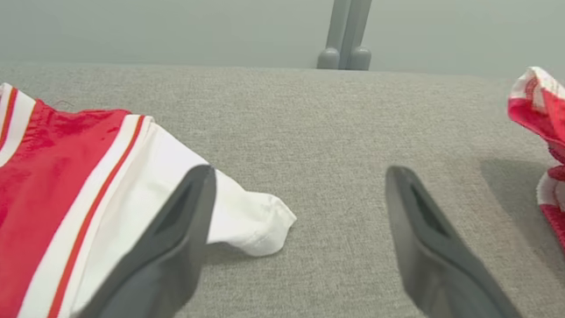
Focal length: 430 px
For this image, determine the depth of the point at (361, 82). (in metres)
It's roughly 0.373 m from the lens.
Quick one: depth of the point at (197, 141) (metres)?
The point at (197, 141) sits about 0.273 m away.
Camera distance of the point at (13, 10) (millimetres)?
I'd say 556 mm.
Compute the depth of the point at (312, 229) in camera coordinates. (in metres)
It's about 0.225 m away.
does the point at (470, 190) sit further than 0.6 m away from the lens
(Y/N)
N
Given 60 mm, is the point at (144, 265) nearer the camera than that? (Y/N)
N
